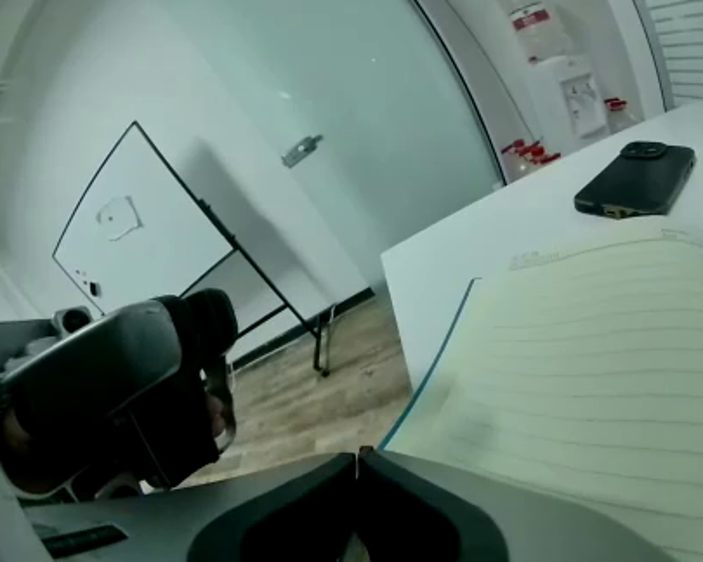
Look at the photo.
Looking at this photo, would you say the spot at pixel (309, 405) is nearer to the camera than the spot at pixel (535, 351)? Answer in JSON.
Answer: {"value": false}
How far away does the spot at pixel (507, 261) sit from the point where this was shot (millimetres)? Answer in JSON.
Answer: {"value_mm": 178}
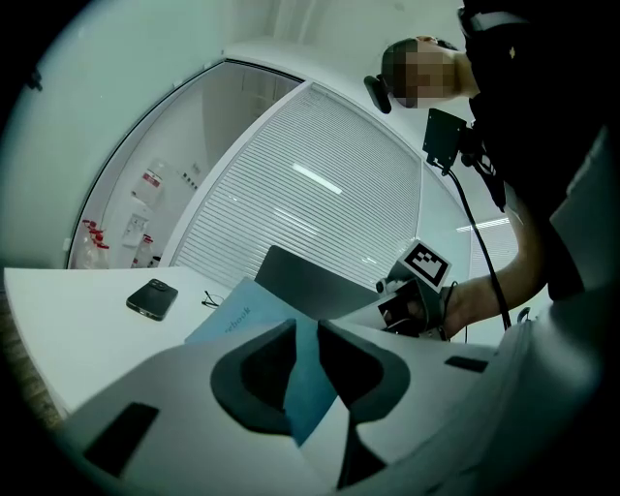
Looking at this photo, would you say the spot at pixel (332, 139) is nearer to the camera than the spot at pixel (402, 277)? Answer in JSON.
Answer: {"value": false}
How far away does the spot at pixel (272, 196) sit from the point where this was shot (millimetres)? Answer in JSON.
Answer: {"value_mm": 679}
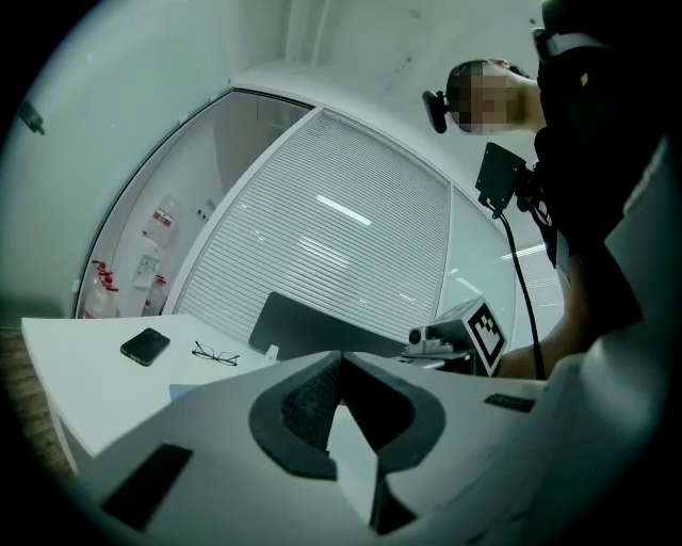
Looking at this photo, would you say the spot at pixel (461, 203) is nearer to the camera than the spot at pixel (465, 276)? Answer in JSON.
Answer: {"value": false}
How far away does the spot at pixel (432, 133) sit from the point where this was shot (millimetres)? Answer in JSON.
Answer: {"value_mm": 1261}
